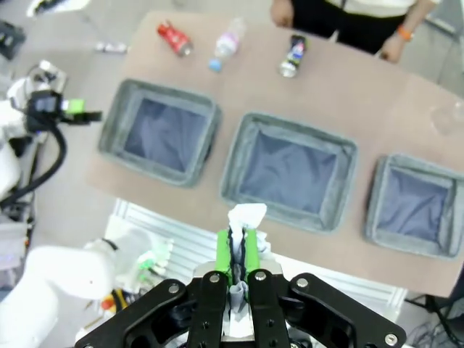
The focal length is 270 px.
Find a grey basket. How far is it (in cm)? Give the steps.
Pixel: (305, 196)
Edges: (275, 219), (304, 124)
Span in pixels = √((304 − 275)² + (219 − 124)²) = 99 px
True span ≈ 23.7 cm
Depth = focal length × true span ÷ span in pixels = 270 × 23.7 ÷ 99 = 64.6 cm
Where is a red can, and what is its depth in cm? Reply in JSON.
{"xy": [177, 40], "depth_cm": 67.1}
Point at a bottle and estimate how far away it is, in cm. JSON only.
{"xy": [228, 43], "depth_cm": 63.8}
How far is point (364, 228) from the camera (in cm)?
61.0
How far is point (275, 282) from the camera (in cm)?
10.6
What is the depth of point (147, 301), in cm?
9.2
